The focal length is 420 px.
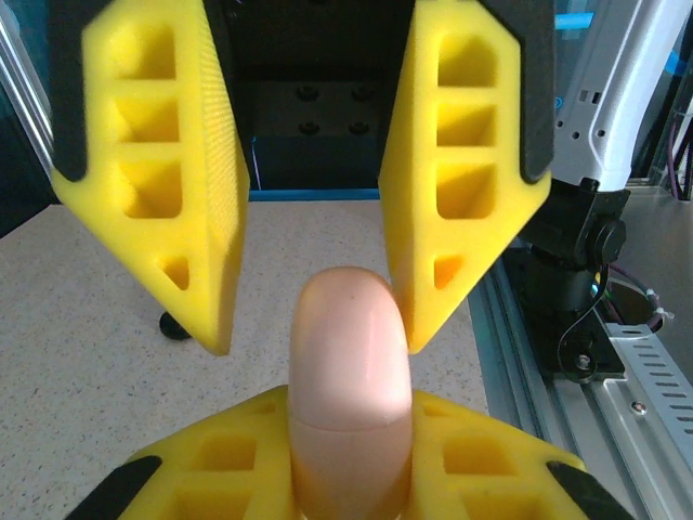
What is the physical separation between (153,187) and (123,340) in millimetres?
435

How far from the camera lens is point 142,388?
1.287ft

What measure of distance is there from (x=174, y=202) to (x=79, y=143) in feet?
0.058

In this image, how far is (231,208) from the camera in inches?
3.55

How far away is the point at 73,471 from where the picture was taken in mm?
328

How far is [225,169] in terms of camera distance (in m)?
0.087

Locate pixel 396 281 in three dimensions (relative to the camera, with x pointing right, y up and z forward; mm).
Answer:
(10, -4, 86)

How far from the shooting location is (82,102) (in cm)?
6.9

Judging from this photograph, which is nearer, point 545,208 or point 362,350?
point 362,350

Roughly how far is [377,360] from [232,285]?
0.040 metres

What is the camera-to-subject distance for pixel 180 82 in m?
0.070

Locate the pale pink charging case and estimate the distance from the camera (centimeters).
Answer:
(349, 359), 6.1 centimeters

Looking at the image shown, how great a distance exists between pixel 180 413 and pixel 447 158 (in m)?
0.369

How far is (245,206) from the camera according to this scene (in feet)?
0.363

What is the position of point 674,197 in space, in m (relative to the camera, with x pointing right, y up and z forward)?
(0.489, 0.092, 0.622)

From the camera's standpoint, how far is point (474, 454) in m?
0.067

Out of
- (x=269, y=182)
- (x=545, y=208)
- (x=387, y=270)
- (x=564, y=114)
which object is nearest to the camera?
(x=564, y=114)

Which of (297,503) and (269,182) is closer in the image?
(297,503)
